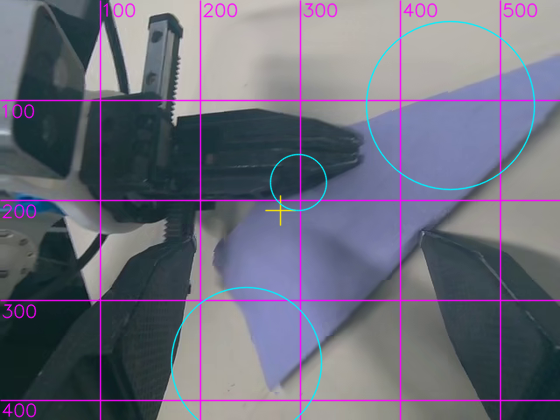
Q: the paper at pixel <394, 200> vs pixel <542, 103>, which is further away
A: The paper at pixel <394, 200>
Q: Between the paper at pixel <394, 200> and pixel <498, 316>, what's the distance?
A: 4.5 centimetres
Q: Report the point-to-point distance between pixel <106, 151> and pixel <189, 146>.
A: 2.9 centimetres
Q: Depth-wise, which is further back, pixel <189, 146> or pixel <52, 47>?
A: Pixel <189, 146>
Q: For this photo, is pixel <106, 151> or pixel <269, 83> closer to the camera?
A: Pixel <106, 151>
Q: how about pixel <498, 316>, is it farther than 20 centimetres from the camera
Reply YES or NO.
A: NO
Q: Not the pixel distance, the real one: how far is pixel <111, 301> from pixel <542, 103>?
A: 10.7 centimetres
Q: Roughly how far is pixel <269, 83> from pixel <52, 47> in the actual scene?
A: 9.6 centimetres
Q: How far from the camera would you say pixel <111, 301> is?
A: 6.4 centimetres
